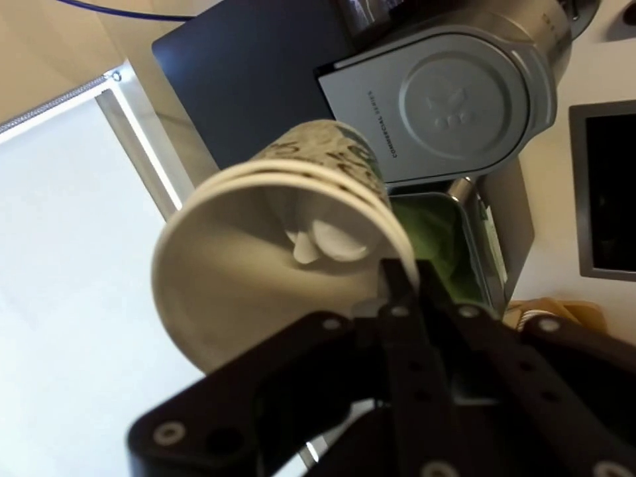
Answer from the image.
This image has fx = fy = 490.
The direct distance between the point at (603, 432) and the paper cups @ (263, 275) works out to 0.148 metres.
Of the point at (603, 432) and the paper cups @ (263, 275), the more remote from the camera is the paper cups @ (263, 275).
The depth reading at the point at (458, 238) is 0.625 metres.
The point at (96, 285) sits 0.887 metres from the camera.
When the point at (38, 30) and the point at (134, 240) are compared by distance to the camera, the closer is the point at (38, 30).
